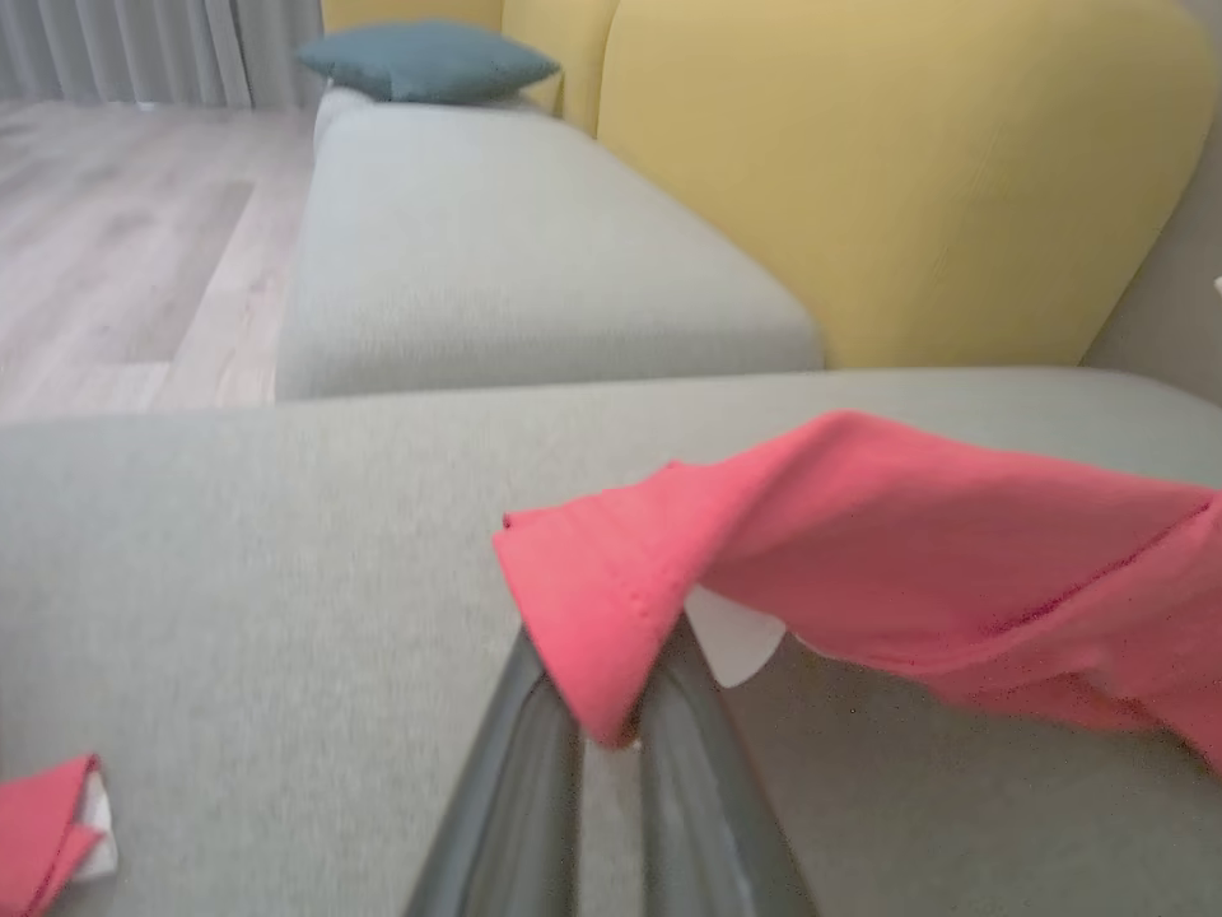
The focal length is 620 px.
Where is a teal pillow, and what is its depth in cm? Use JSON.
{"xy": [441, 61], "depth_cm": 140.3}
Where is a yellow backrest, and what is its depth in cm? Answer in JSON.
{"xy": [933, 148], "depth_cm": 58.4}
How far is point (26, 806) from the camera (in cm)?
17.6
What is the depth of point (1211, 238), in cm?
62.3
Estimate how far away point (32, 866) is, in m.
0.161
